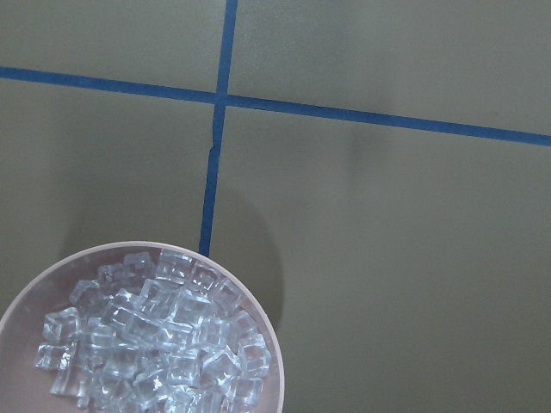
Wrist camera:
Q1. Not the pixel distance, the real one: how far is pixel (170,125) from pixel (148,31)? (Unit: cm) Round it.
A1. 9 cm

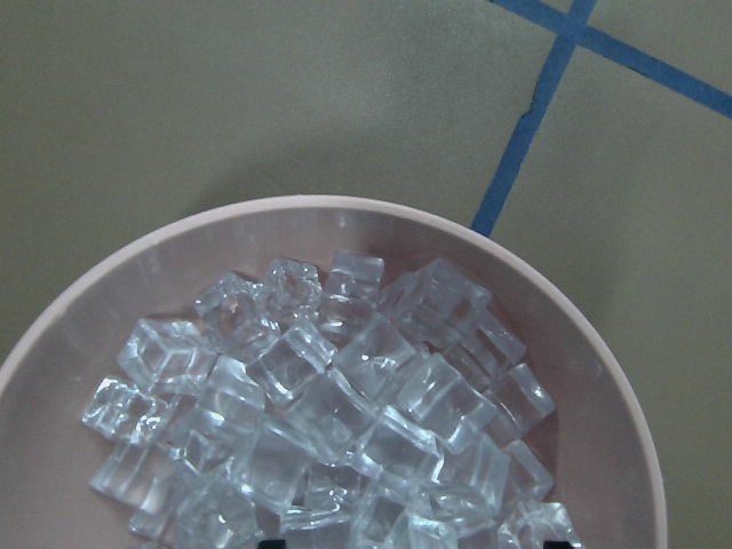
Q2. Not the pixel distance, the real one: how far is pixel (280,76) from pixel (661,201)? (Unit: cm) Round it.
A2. 19 cm

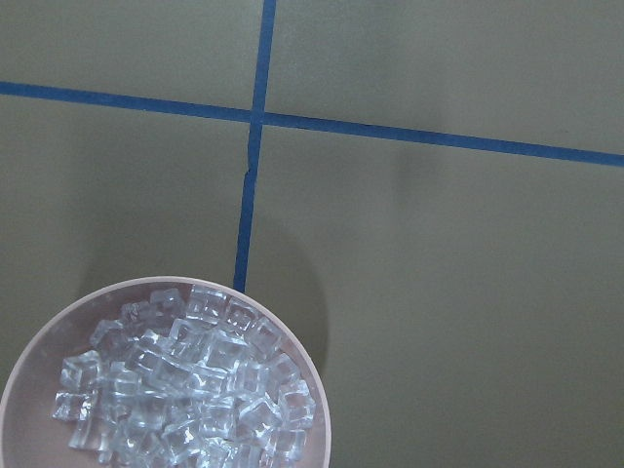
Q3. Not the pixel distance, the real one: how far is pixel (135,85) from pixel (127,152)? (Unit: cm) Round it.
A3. 5 cm

